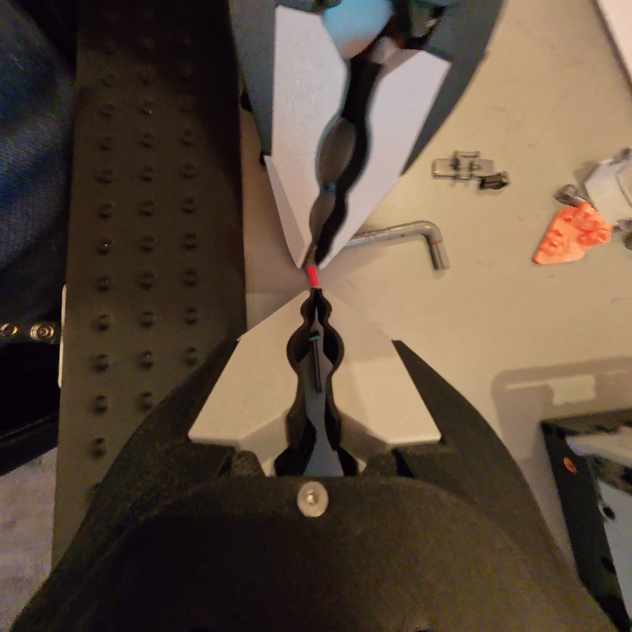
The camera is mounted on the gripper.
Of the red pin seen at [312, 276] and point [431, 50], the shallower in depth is point [431, 50].
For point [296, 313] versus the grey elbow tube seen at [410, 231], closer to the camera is point [296, 313].
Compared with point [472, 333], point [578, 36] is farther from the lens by 1 inch.
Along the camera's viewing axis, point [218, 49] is 7 inches out.
